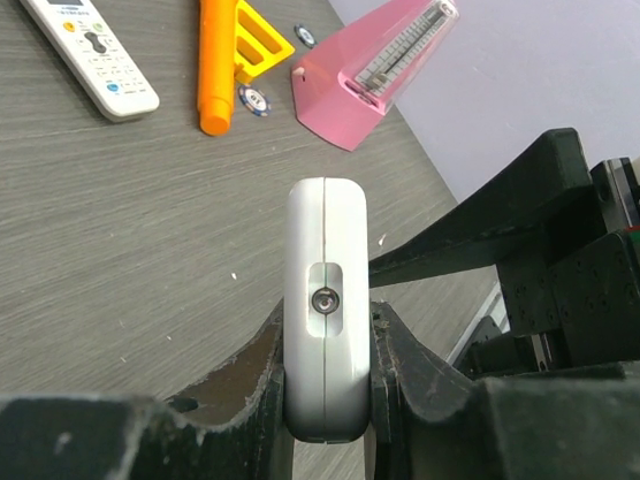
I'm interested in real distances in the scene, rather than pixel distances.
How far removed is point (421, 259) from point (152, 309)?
0.656 feet

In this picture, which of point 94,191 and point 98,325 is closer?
point 98,325

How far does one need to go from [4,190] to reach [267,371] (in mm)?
280

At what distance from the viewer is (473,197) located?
7.36 inches

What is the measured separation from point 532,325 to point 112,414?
20.5cm

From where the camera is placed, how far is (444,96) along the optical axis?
2.646ft

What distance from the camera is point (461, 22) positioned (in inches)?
30.37

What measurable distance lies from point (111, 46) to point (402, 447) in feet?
1.311

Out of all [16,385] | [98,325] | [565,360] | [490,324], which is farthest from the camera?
[490,324]

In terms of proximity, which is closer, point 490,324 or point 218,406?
point 218,406

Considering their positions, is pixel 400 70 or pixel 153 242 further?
pixel 400 70

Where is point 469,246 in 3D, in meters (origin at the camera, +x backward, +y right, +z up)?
(-0.198, 0.060, -0.003)

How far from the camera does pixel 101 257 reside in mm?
325

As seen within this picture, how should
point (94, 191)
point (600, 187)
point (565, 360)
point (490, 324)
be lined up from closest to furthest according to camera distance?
point (600, 187), point (565, 360), point (94, 191), point (490, 324)

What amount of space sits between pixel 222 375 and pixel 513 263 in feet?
0.540

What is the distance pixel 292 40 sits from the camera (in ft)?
2.191

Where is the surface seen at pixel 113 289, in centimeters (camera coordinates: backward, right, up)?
(-31.9, -12.9, -3.1)

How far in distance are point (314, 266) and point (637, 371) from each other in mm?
101

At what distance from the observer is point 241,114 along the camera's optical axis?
1.659 feet

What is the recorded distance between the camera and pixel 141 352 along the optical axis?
311 millimetres

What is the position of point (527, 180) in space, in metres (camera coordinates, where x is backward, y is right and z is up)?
(-0.165, 0.070, 0.020)

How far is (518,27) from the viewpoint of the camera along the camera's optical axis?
733 millimetres

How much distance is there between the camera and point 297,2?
2.437ft
